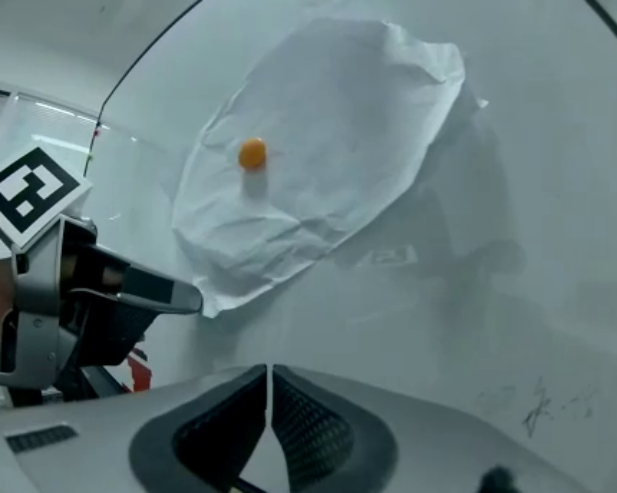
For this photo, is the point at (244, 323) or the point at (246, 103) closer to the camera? the point at (244, 323)
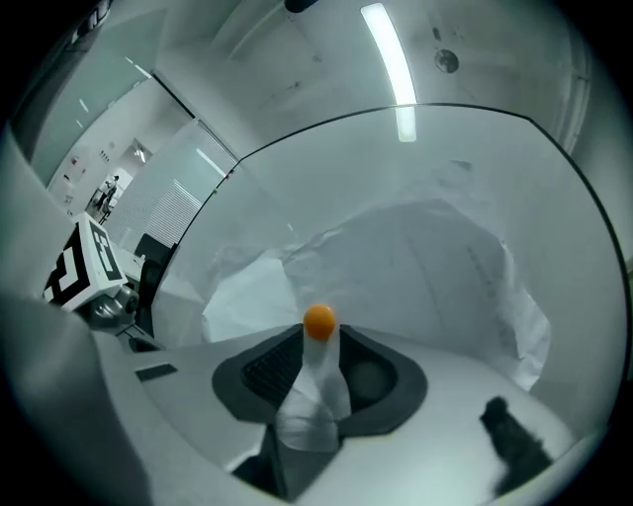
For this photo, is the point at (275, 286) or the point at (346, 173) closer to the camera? the point at (275, 286)
